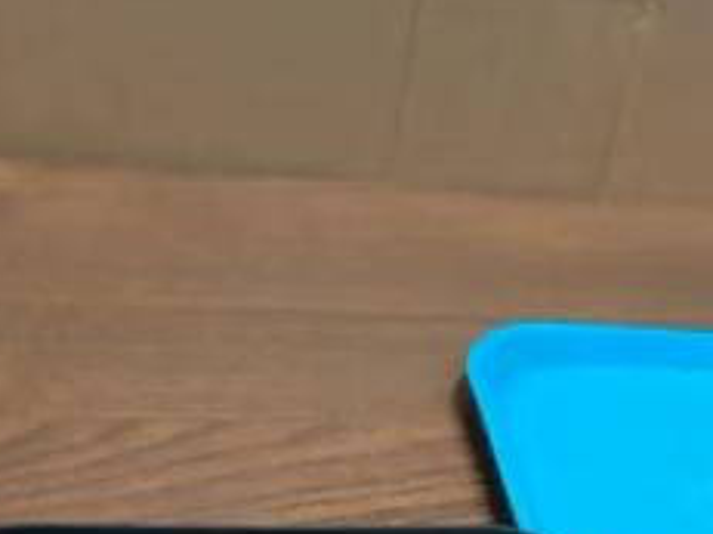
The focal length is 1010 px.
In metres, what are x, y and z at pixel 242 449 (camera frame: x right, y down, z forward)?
(-0.044, 0.071, 0.387)

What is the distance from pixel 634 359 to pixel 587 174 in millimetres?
222

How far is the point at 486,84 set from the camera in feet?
2.062

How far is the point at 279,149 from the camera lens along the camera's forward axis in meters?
0.627

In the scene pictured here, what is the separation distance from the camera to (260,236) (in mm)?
551

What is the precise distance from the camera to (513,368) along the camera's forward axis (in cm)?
45.2

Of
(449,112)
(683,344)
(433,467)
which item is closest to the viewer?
(433,467)

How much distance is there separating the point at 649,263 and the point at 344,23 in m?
0.229

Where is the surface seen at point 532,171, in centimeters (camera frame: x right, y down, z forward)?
(11.6, -6.2, 66.0)

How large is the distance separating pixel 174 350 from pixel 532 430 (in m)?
0.158

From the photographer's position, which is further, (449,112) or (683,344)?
(449,112)

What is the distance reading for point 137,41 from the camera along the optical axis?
58.4 centimetres

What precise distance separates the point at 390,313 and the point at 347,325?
0.092ft

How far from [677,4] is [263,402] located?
15.12 inches

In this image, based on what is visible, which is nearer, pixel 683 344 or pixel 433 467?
pixel 433 467

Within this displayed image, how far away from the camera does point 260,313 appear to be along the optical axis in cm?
48.0

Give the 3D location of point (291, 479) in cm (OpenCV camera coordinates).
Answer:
(-2.4, 8.0, 37.5)

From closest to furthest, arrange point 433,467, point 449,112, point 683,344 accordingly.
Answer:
point 433,467 → point 683,344 → point 449,112

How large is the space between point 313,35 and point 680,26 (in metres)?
0.232

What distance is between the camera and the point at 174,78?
0.598 metres

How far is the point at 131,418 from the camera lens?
39.4 centimetres

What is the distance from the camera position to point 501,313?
1.681 ft
